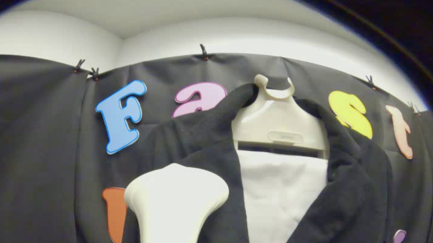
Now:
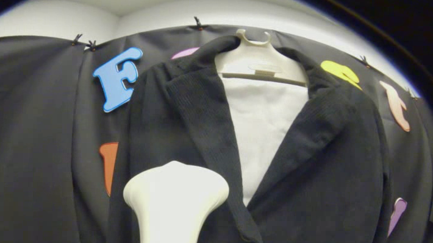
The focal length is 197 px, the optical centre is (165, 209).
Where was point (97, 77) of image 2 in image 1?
[100, 113]
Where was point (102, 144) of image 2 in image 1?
[105, 188]
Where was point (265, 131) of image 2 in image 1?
[277, 220]
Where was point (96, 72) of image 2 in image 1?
[99, 107]
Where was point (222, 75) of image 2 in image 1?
[238, 145]
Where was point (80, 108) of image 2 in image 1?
[83, 146]
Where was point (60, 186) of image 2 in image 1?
[62, 227]
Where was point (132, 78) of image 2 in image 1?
[135, 118]
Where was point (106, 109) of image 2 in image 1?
[109, 150]
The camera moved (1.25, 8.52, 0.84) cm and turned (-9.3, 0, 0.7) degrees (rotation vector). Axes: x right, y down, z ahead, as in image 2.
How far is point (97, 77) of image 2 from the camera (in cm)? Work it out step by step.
Same point in image 1: (100, 113)
Lens distortion: too large to triangulate
Estimated depth ≈ 69.6 cm
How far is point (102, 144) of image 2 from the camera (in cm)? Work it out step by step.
Same point in image 1: (105, 188)
Lens distortion: too large to triangulate
Estimated depth ≈ 75.3 cm
